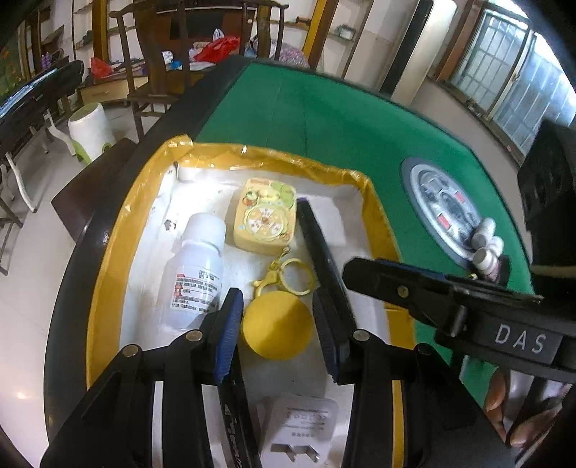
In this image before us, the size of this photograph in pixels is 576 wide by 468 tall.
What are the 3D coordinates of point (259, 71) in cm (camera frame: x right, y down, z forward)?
(-3.8, -36.6, 38.8)

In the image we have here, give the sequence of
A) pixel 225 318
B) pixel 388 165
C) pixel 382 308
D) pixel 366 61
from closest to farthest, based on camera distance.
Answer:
1. pixel 225 318
2. pixel 382 308
3. pixel 388 165
4. pixel 366 61

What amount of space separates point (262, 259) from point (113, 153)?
0.684m

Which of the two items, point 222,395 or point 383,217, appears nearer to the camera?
point 222,395

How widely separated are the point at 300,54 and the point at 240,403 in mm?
2002

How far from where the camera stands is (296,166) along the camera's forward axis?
174 mm

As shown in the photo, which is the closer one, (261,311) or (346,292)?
(261,311)

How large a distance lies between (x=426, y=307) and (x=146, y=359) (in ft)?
0.336

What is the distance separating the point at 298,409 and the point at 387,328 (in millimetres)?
86

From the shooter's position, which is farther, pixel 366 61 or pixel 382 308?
pixel 366 61

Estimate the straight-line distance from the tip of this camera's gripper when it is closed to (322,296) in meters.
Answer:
0.036

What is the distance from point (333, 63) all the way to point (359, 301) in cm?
211.7

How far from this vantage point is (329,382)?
0.400 feet

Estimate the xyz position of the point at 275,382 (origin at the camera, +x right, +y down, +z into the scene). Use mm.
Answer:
(-1, 90, 117)

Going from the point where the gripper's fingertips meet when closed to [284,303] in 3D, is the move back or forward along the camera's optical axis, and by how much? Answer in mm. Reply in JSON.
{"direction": "back", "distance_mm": 21}

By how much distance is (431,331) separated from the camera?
157 millimetres

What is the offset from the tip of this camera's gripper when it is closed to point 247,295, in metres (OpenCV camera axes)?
(-0.019, 0.004, 0.013)

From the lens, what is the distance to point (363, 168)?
0.253 metres

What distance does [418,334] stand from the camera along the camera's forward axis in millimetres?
154

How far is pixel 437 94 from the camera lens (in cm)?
116.9

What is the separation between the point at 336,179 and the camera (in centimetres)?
18.3

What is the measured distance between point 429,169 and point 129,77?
46.78 inches

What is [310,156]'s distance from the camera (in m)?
0.243

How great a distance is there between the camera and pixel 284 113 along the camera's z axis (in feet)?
0.946

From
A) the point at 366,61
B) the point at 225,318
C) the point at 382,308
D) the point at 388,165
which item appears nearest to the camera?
the point at 225,318

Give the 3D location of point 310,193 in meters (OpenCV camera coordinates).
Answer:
(0.030, -0.038, 0.190)

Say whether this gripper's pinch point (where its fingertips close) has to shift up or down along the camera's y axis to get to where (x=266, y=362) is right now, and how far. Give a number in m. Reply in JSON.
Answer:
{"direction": "down", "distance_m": 0.043}
